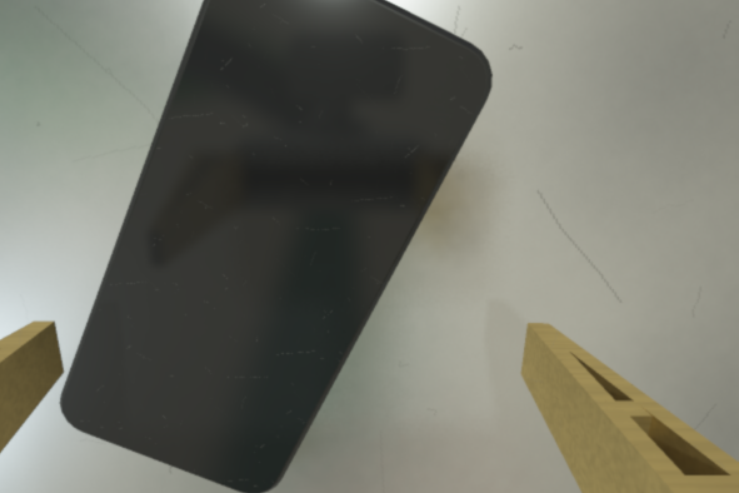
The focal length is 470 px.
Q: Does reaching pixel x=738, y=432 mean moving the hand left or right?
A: right
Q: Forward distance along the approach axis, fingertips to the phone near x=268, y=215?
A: around 2.9 cm
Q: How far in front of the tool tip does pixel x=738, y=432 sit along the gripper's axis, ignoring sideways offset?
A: around 3.4 cm
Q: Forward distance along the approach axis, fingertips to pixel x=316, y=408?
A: around 2.8 cm
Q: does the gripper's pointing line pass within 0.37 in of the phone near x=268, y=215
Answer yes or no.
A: no
